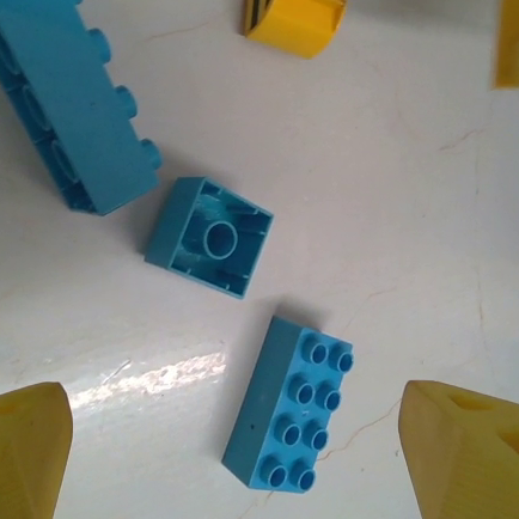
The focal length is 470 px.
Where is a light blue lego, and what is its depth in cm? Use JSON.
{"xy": [19, 11], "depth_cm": 10.8}
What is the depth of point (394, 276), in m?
0.238
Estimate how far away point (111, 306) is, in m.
0.158
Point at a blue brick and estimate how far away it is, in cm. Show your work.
Position in the image: (211, 232)
Endpoints: (161, 214), (259, 252)
Size in the image = √((259 - 161)² + (252 - 214)²) = 105 px
Real size ≈ 3.6 cm
Distance from the camera = focal length · real size / size in the image = 470 · 3.6 / 105 = 16.1 cm
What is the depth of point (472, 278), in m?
0.277
